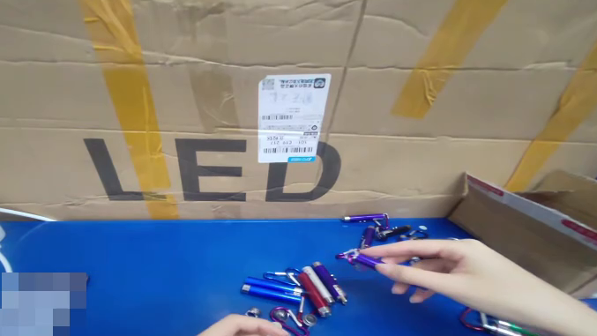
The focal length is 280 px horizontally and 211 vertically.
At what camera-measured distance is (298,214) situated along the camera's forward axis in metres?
0.44

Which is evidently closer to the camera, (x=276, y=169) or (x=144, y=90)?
(x=144, y=90)

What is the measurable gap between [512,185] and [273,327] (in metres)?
0.47

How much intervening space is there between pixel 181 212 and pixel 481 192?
0.43 metres

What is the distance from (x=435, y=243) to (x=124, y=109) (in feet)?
1.18

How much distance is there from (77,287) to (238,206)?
246 mm

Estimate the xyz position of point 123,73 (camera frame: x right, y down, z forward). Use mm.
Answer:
(-181, -128, 293)

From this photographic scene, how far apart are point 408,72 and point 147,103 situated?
28.2cm

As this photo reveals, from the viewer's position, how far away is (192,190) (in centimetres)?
38.3

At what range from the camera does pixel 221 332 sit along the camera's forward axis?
0.16 meters

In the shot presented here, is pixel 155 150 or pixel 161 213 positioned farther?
pixel 161 213

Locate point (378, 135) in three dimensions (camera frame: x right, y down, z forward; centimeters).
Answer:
(9.5, -4.9, 39.5)

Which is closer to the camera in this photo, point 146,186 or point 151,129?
point 151,129

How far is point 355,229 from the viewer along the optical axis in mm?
451

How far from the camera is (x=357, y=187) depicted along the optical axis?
435 mm

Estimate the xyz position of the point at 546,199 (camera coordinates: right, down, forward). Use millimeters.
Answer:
(355, 69, 480)

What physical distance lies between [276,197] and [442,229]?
26.5 centimetres

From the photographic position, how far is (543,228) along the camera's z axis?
347 mm

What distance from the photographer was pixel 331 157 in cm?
39.7

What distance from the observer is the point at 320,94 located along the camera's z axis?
0.34m

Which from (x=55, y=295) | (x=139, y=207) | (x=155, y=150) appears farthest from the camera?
(x=139, y=207)

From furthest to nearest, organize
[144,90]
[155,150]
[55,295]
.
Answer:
1. [155,150]
2. [144,90]
3. [55,295]

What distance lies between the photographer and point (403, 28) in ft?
1.06
